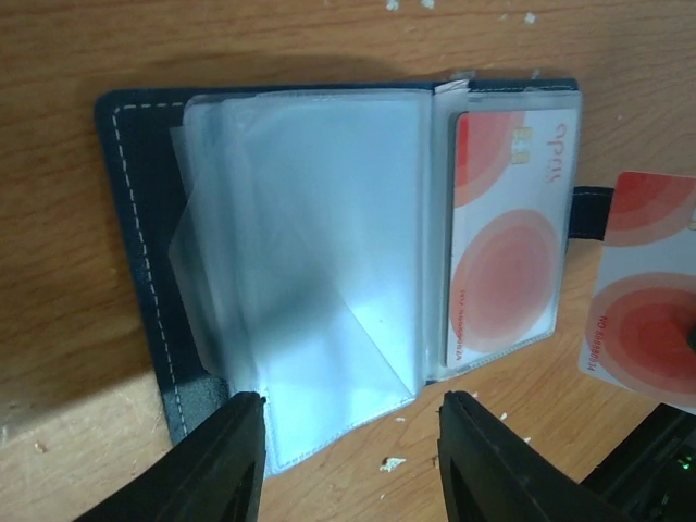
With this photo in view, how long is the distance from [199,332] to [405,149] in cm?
6.8

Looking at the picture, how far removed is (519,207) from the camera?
0.467 ft

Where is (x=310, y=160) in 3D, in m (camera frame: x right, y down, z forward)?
(-0.008, -0.023, 0.095)

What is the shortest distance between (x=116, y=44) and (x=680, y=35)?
23.2cm

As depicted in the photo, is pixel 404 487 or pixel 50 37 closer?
pixel 50 37

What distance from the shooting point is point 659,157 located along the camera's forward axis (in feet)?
0.698

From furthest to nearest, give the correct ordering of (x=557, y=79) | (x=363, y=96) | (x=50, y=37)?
1. (x=557, y=79)
2. (x=363, y=96)
3. (x=50, y=37)

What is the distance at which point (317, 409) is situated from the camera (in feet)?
0.372

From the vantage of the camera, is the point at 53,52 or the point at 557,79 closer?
the point at 53,52

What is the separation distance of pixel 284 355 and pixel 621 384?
13.9cm

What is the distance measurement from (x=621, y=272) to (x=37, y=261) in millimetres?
172

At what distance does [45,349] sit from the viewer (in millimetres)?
89

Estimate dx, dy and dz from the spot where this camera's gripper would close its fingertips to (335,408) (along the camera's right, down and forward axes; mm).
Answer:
(-4, 5, 22)

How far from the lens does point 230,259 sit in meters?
0.091

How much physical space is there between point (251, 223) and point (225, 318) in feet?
0.073

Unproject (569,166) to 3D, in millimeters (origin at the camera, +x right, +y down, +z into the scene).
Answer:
(80, -34, 150)

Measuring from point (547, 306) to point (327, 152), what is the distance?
0.381 feet

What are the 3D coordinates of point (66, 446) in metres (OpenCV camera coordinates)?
(-0.064, 0.042, 0.097)

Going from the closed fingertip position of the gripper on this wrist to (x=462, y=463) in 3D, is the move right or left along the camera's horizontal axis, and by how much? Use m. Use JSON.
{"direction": "right", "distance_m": 0.022}

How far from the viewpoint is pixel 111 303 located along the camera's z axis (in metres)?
0.094

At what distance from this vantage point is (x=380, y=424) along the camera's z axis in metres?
0.153

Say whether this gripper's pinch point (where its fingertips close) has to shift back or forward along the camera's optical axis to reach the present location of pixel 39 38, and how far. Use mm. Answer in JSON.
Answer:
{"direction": "back", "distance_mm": 19}

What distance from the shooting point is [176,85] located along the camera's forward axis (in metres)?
0.089

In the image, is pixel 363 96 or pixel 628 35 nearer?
pixel 363 96

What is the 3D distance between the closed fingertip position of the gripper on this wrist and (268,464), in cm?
3.1

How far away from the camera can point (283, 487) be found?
136 millimetres

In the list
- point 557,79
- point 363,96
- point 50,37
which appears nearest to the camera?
point 50,37
